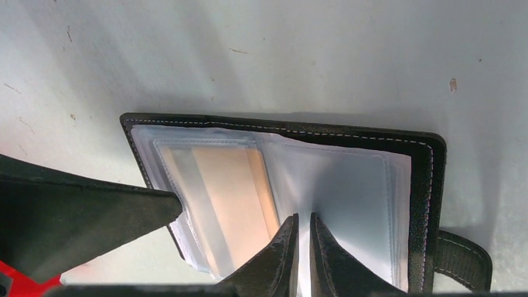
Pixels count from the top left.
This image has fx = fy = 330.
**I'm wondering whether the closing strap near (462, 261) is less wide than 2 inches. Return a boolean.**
true

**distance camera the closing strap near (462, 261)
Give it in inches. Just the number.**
4.9

